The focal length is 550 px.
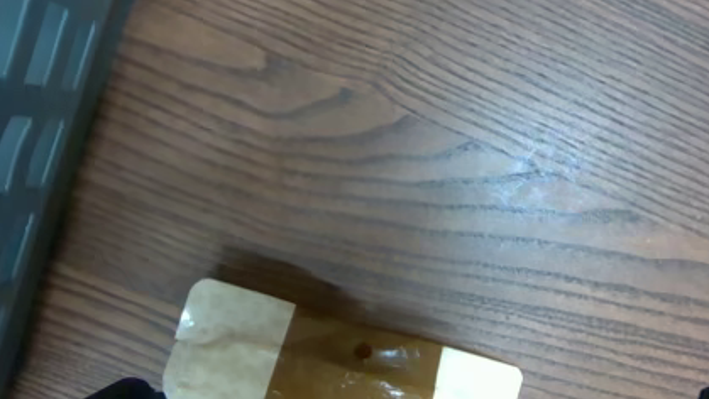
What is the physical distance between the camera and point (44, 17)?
0.576 feet

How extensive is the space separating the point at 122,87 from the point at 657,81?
24.1 centimetres

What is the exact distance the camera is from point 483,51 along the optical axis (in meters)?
0.24

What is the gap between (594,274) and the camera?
24.9cm

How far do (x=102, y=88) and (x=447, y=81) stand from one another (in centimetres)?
15.2

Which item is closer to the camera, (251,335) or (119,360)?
(251,335)

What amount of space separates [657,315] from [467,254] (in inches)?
3.87

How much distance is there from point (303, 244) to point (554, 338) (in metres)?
0.13

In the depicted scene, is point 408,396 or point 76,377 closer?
point 408,396

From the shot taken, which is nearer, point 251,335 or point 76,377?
point 251,335

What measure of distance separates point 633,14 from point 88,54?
22.6 centimetres

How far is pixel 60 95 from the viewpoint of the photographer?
200 millimetres

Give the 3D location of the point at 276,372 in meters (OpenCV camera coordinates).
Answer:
(-0.031, 0.071, 0.229)

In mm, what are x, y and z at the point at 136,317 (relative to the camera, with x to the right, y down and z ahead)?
(-99, 54, 263)

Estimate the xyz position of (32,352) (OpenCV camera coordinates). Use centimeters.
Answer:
(-14.6, 7.0, 26.7)

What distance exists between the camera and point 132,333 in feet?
0.86

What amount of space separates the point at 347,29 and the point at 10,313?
0.579 feet

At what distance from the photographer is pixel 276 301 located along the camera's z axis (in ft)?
0.79

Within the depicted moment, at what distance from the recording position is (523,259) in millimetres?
250

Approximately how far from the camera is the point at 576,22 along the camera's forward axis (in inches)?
9.50

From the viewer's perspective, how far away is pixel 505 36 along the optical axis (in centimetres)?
24.4
